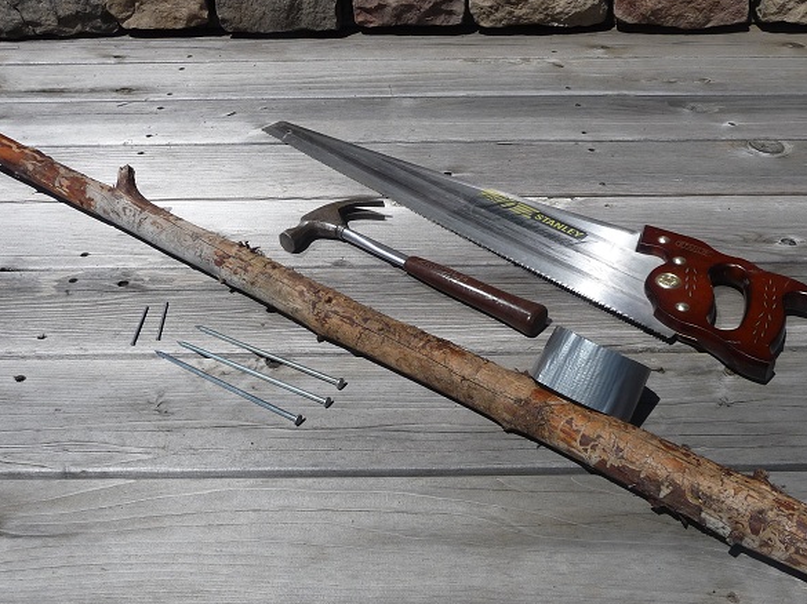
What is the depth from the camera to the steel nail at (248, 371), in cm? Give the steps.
Edges: (181, 346), (331, 405)
Actual size parallel to the image plane ≈ 15.2 cm
Apparent size = √((331 − 181)² + (405 − 346)²) = 161 px
Focal length ≈ 800 px
Distance = focal length × actual size / apparent size = 800 × 15.2 / 161 = 75.5 cm
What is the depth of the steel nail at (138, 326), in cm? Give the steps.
Edges: (147, 306), (132, 346)
Actual size parallel to the image plane ≈ 4.3 cm
Apparent size = √((147 − 132)² + (346 − 306)²) = 43 px
Distance = focal length × actual size / apparent size = 800 × 4.3 / 43 = 80.0 cm
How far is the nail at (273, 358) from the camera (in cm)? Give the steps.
Edges: (199, 325), (345, 386)
Actual size parallel to the image plane ≈ 15.4 cm
Apparent size = √((345 − 199)² + (386 − 325)²) = 158 px
Distance = focal length × actual size / apparent size = 800 × 15.4 / 158 = 78.0 cm
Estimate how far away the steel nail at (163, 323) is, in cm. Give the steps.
Edges: (167, 302), (157, 341)
Actual size parallel to the image plane ≈ 4.1 cm
Apparent size = √((167 − 157)² + (341 − 302)²) = 40 px
Distance = focal length × actual size / apparent size = 800 × 4.1 / 40 = 82.0 cm
